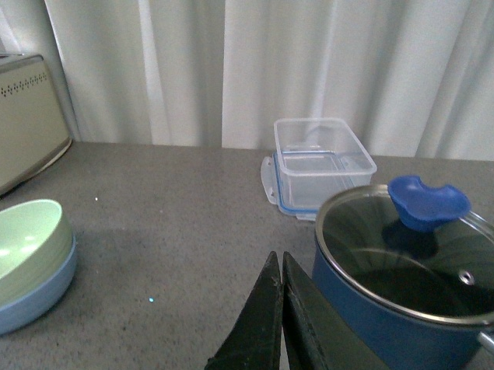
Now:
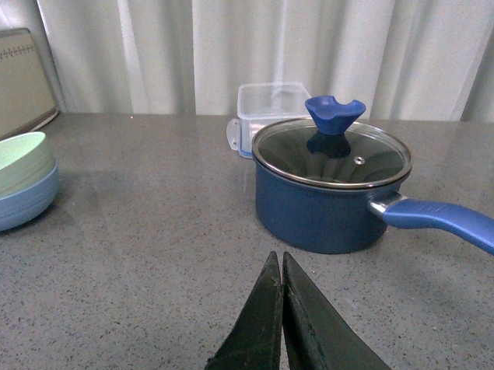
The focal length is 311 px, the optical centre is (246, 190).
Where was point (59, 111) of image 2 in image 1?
[73, 140]
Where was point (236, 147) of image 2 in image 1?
[275, 200]
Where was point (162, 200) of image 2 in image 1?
[197, 278]
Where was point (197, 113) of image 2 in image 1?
[224, 145]
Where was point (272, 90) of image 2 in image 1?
[309, 125]
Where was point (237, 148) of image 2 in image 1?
[276, 201]
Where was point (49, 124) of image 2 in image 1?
[62, 157]
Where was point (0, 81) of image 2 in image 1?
[10, 119]
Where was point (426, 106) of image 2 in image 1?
[481, 144]
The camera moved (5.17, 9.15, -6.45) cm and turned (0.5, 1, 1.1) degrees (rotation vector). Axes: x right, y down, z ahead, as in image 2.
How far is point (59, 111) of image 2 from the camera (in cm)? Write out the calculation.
Match in image 1: (73, 140)
Lens distortion: small
With the camera's turn undone = (73, 140) rotated by (-0.5, -1, -1.1) degrees = (65, 146)
Parallax in y = 146 − 111 = 35 px
Pixels from centre = 146 − 190 = -44 px
Depth = (focal length × move down − pixels from centre × move ahead) / parallax = (311 × 9.15 − (-44) × (-6.45)) / 35 = (2845.65 − 283.8) / 35 = 2561.85 / 35 = 73.2 cm
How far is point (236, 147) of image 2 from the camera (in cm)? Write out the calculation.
Match in image 1: (275, 200)
Lens distortion: small
With the camera's turn undone = (275, 200) rotated by (-0.5, -1, -1.1) degrees = (270, 202)
Parallax in y = 202 − 147 = 55 px
Pixels from centre = 202 − 190 = 12 px
Depth = (focal length × move down − pixels from centre × move ahead) / parallax = (311 × 9.15 − 12 × (-6.45)) / 55 = (2845.65 − (-77.4)) / 55 = 2923.05 / 55 = 53.1 cm
